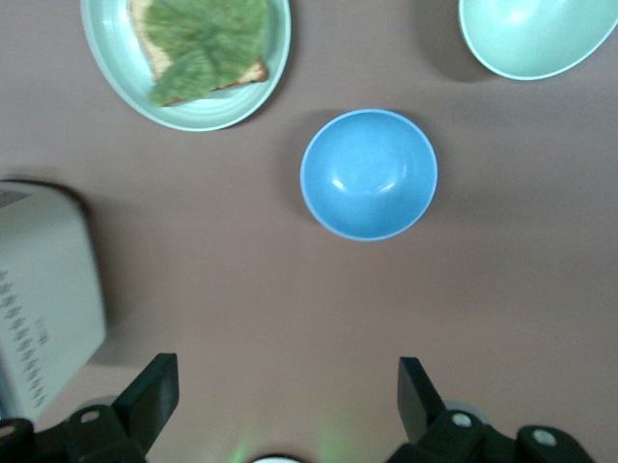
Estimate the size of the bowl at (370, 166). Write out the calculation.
True size ≈ 13.6 cm
Edges: (300, 175), (436, 175)
Size in the image = 436 − 300 = 136 px
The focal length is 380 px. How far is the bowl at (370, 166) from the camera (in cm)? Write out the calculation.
Depth = focal length × true size / size in the image = 380 × 13.6 / 136 = 38.0 cm
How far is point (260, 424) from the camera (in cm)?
60.8
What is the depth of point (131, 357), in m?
0.566
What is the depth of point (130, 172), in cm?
44.6
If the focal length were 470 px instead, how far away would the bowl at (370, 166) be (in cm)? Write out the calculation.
Depth = focal length × true size / size in the image = 470 × 13.6 / 136 = 47.0 cm
